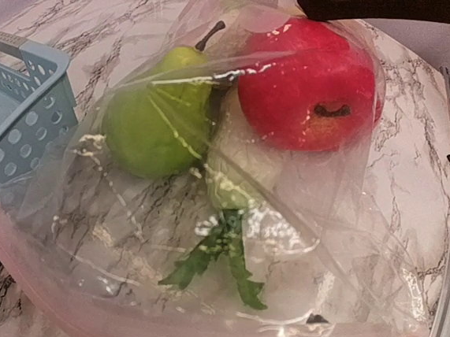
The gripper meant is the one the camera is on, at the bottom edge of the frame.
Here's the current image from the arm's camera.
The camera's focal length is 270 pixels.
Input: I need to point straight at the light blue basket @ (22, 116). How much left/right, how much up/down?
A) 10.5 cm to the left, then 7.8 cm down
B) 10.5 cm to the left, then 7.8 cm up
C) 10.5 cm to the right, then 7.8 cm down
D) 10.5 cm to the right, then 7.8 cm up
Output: B
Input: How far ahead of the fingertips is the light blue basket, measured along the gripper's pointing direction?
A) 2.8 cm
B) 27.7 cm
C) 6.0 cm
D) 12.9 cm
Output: C
